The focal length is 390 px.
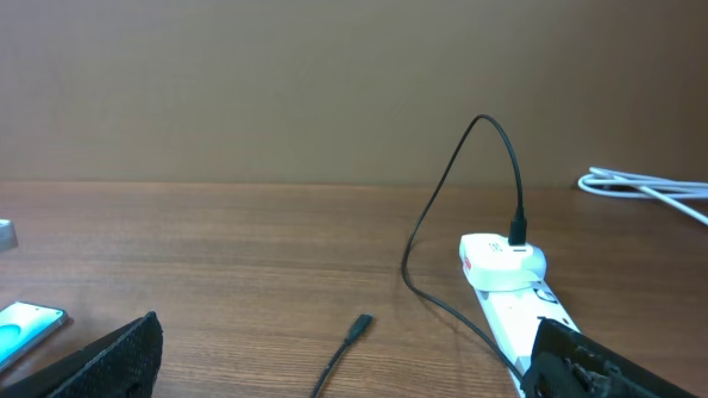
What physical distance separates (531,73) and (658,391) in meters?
0.567

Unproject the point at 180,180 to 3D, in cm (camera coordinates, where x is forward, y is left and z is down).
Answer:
(66.1, 30.1, -3.2)

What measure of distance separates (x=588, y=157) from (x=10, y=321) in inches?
29.34

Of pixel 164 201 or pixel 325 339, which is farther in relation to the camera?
pixel 164 201

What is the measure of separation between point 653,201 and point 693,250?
131 mm

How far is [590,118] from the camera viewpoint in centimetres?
57.0

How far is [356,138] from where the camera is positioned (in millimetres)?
607

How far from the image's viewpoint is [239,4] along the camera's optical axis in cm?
53.1

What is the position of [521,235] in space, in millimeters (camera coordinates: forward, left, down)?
(357, -154, 33)

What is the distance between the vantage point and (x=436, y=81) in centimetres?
56.1

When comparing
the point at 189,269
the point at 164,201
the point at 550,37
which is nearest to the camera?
the point at 189,269

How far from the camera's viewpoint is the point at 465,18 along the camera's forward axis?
0.521 metres

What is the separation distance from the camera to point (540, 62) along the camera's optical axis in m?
0.540

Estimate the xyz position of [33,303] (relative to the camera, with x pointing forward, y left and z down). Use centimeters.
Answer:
(38.2, 32.5, 10.6)

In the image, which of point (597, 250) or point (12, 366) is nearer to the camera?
point (12, 366)

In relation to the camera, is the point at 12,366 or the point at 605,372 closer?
the point at 605,372

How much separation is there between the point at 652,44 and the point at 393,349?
53.6 centimetres

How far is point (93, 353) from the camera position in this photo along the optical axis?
0.071 meters

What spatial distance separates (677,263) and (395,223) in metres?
0.319

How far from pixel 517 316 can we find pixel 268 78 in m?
0.458

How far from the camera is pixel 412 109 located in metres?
0.581

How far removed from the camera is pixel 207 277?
16.52 inches

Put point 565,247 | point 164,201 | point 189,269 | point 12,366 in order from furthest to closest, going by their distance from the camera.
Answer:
point 164,201 > point 565,247 > point 189,269 > point 12,366
